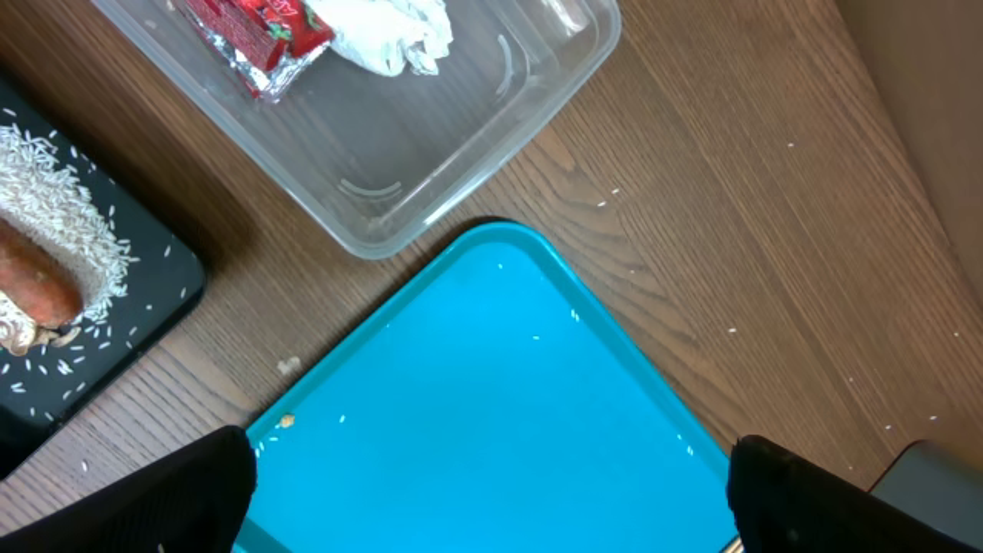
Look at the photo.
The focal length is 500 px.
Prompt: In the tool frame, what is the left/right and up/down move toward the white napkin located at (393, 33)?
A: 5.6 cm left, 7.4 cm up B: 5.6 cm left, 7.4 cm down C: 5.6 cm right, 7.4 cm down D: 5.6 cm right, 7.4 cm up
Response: A: 5.6 cm left, 7.4 cm up

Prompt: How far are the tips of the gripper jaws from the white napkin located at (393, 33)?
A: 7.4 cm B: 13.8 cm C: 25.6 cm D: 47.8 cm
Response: C: 25.6 cm

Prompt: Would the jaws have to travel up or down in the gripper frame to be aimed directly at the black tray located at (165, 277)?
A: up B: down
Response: B: down

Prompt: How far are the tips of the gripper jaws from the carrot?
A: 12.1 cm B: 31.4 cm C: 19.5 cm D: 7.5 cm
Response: B: 31.4 cm

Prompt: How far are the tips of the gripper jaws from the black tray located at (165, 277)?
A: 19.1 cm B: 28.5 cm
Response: B: 28.5 cm

